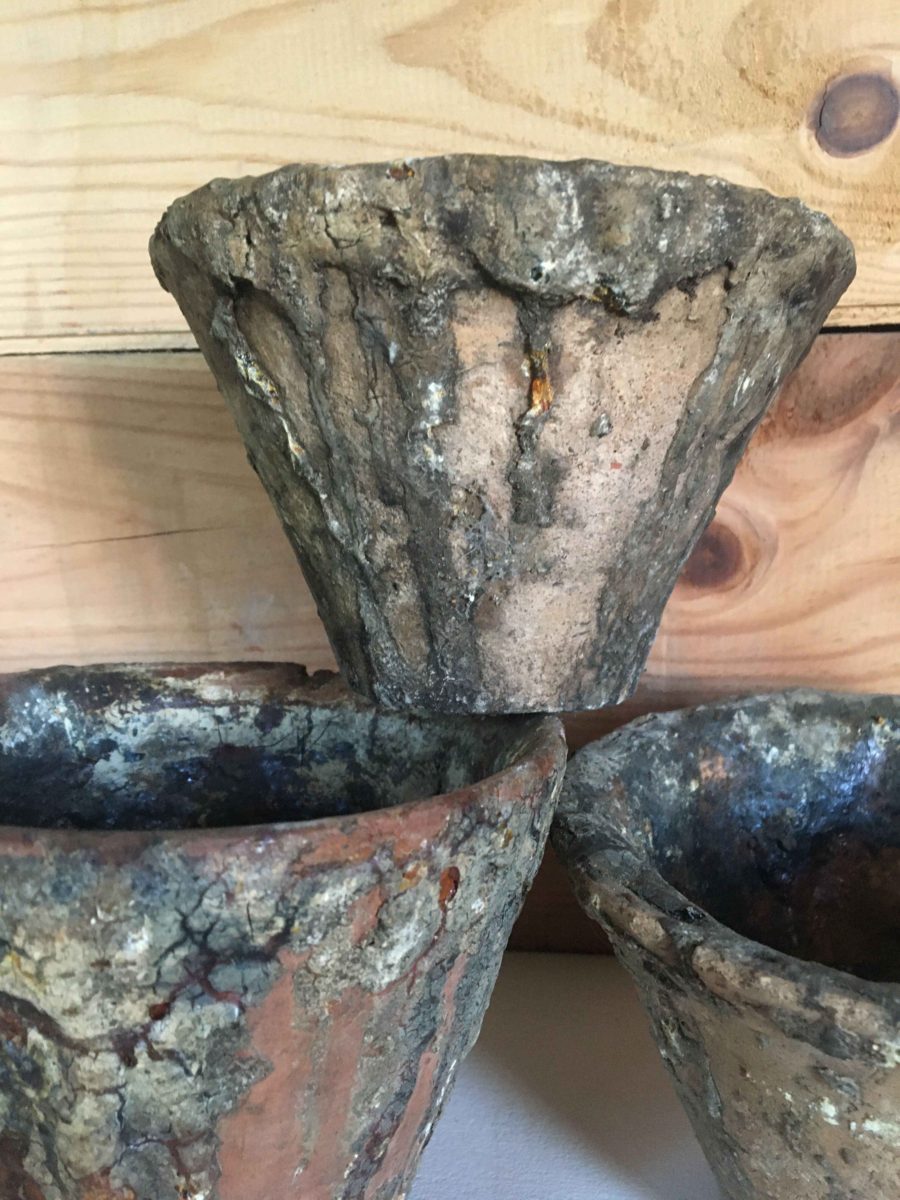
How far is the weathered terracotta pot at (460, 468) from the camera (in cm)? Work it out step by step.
Edge pixels: (149, 258), (853, 258)
Physical size ≈ 15.5 cm
Size in the image = 853 − 149 = 704 px
Focal length ≈ 1000 px
Depth = focal length × physical size / size in the image = 1000 × 15.5 / 704 = 22.0 cm
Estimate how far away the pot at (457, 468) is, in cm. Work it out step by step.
Edge pixels: (155, 274), (852, 274)
Physical size ≈ 15.4 cm
Size in the image = 852 − 155 = 697 px
Depth = focal length × physical size / size in the image = 1000 × 15.4 / 697 = 22.1 cm
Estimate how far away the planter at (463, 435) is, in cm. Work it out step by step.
Edge pixels: (152, 269), (854, 269)
Physical size ≈ 15.5 cm
Size in the image = 854 − 152 = 702 px
Depth = focal length × physical size / size in the image = 1000 × 15.5 / 702 = 22.1 cm
